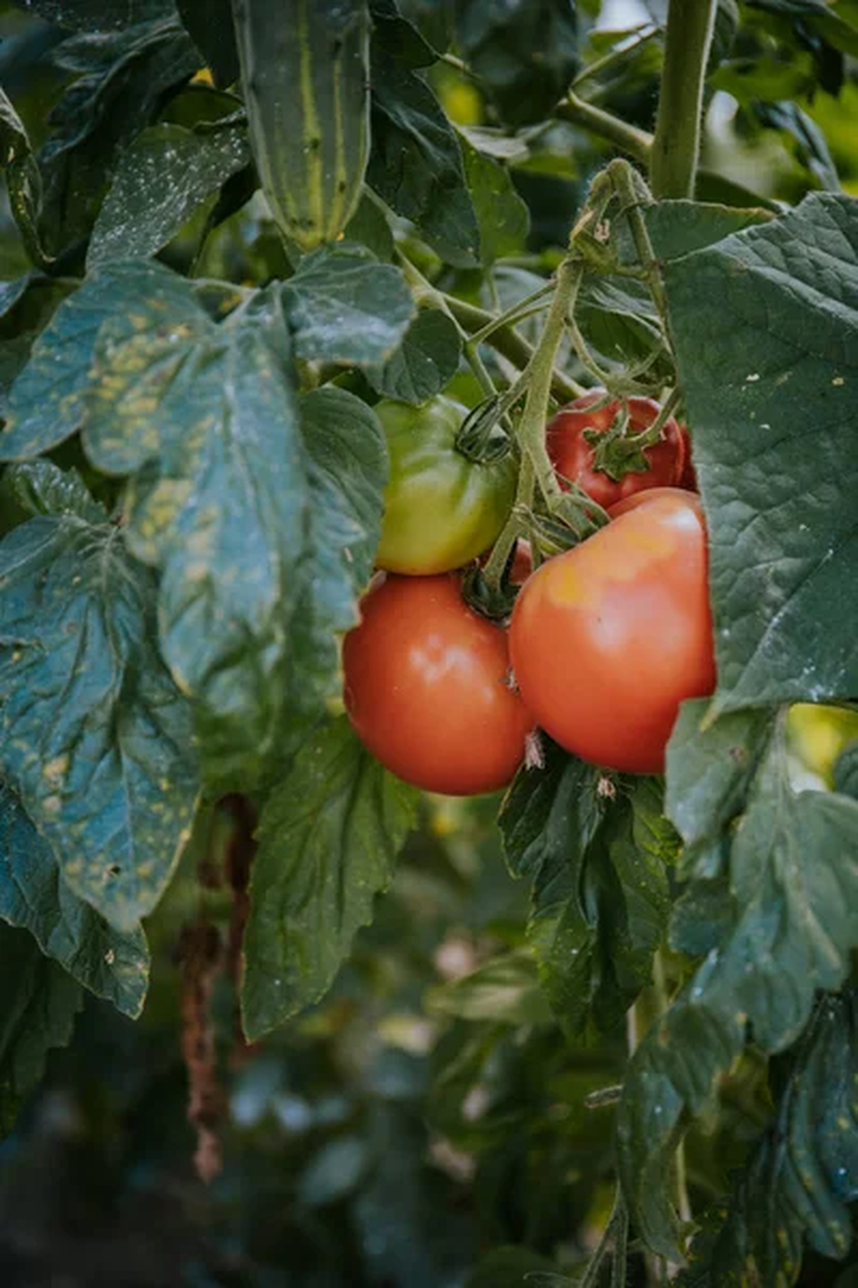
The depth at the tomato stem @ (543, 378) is 54.6 centimetres.
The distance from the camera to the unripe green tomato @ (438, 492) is 55.3 centimetres.
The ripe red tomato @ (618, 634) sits 50.4 centimetres from the camera.
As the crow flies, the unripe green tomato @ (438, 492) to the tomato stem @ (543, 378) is 4.2 centimetres.
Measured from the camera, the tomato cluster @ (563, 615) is 51.3 centimetres away.
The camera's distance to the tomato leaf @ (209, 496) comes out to 45.4 centimetres.
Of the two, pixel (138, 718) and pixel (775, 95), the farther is pixel (775, 95).
